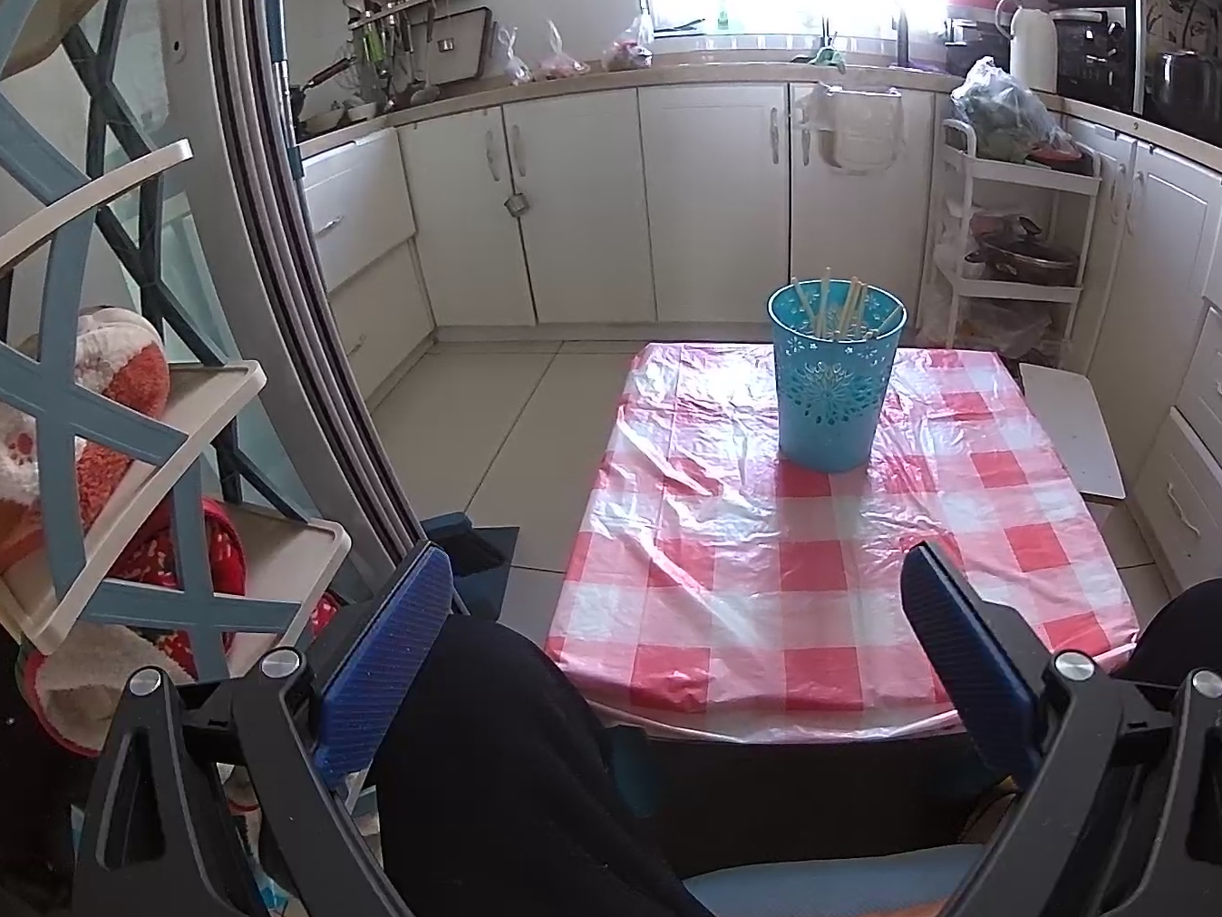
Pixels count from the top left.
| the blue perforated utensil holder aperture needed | 11 centimetres. |
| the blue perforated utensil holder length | 20 centimetres. |
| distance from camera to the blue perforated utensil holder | 48 centimetres. |
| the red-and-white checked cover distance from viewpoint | 44 centimetres. |
